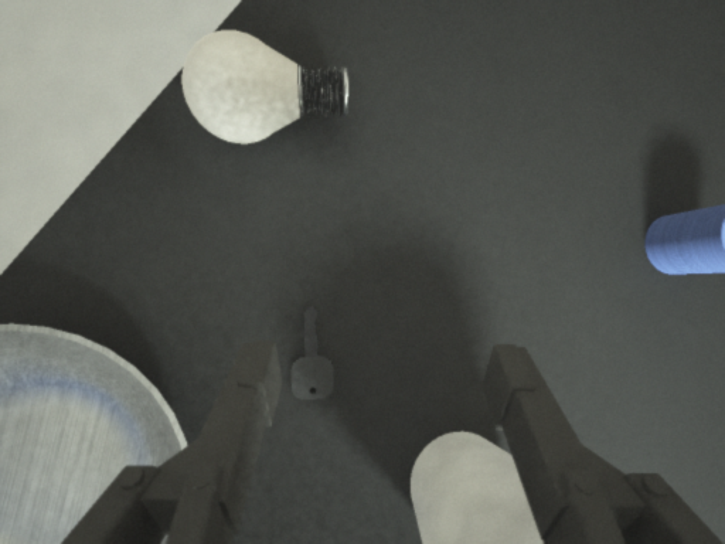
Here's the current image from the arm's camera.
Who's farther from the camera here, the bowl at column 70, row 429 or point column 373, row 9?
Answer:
Point column 373, row 9 sits farther back.
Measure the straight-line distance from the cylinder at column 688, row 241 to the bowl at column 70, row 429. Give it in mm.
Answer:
Around 373 mm.
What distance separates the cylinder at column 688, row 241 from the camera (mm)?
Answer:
Roughly 221 mm.
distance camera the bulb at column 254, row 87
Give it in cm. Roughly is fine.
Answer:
It's roughly 17 cm from the lens.
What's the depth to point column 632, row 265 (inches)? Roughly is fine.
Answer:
Point column 632, row 265 sits about 10 in away.
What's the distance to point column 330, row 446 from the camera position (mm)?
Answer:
I'd say 220 mm.
